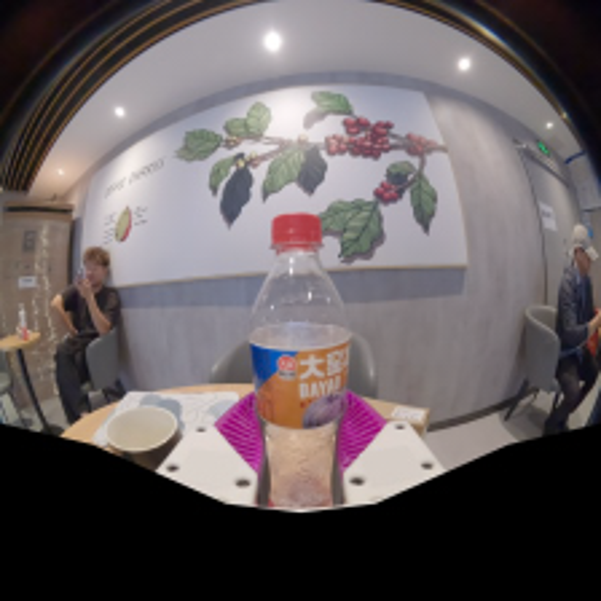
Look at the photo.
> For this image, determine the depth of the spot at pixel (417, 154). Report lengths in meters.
0.982 meters.
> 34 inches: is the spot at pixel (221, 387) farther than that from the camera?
No.
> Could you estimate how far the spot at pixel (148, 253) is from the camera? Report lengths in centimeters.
127.2 centimeters.
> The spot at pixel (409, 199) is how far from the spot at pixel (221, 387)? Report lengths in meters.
1.162 meters.
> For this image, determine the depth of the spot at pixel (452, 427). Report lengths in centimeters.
124.5 centimeters.
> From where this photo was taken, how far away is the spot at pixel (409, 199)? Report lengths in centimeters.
103.6 centimeters.
